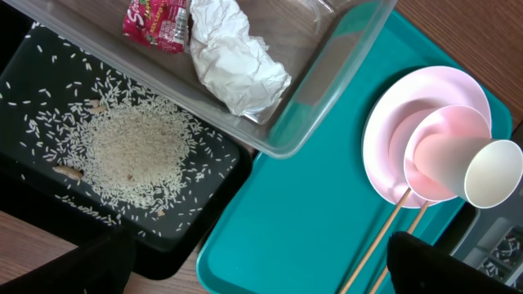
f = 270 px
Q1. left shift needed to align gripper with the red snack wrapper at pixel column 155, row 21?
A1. yep

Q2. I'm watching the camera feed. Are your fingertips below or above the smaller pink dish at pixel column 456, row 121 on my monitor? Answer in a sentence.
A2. In the 2D image, the fingertips are below the smaller pink dish at pixel column 456, row 121.

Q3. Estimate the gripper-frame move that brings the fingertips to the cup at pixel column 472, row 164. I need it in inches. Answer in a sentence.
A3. Go 8.5 in to the right, 2.4 in down and 6.5 in forward.

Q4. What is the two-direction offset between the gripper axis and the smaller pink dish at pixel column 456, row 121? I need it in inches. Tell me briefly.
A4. Go 9.6 in to the right and 1.7 in down.

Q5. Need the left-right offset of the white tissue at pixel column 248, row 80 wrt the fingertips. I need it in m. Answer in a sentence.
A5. The off-center distance of the white tissue at pixel column 248, row 80 from the gripper centerline is 0.014 m to the left.

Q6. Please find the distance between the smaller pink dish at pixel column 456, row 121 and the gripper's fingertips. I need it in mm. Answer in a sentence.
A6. The separation between the fingertips and the smaller pink dish at pixel column 456, row 121 measures 347 mm.

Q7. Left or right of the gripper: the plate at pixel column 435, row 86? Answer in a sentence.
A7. Compared with the jaws, the plate at pixel column 435, row 86 is off to the right.

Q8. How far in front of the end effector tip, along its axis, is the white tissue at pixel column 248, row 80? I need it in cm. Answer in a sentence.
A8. The approach-axis offset between the TCP and the white tissue at pixel column 248, row 80 is 19.0 cm.

